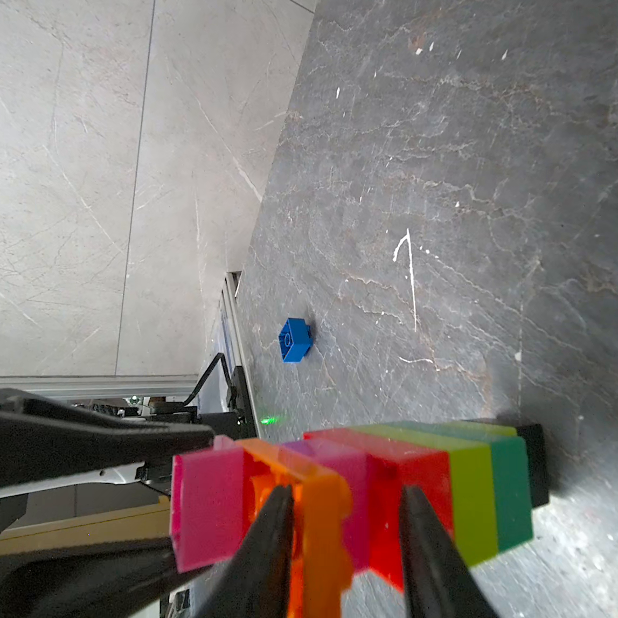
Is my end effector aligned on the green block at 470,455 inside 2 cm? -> No
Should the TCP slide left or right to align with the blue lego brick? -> Left
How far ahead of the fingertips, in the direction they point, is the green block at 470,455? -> Roughly 2.8 cm
